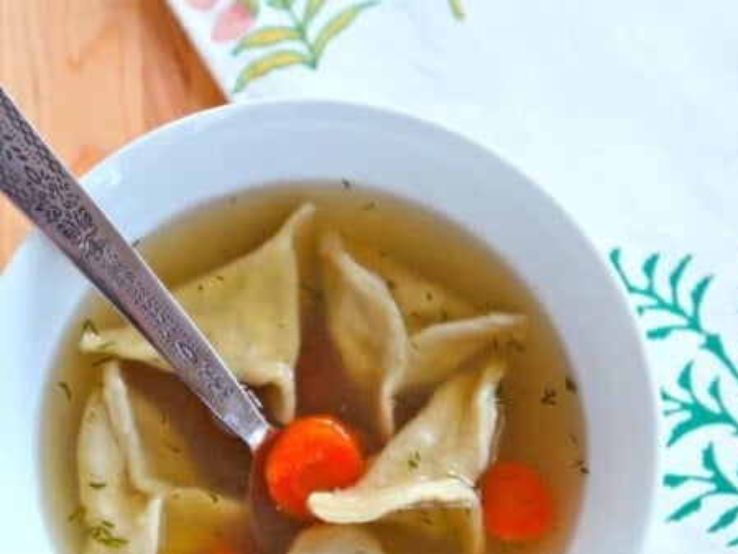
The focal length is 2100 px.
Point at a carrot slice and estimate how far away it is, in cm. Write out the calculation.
Position in the image: (311, 462)
Edge pixels: (272, 498), (349, 429)
Size in the image = √((349 − 272)² + (498 − 429)²) = 103 px
True size ≈ 2.6 cm
Distance from the camera = focal length × true size / size in the image = 2100 × 2.6 / 103 = 53.0 cm
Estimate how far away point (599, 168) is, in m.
0.531
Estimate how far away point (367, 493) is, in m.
0.513
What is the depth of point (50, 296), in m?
0.485
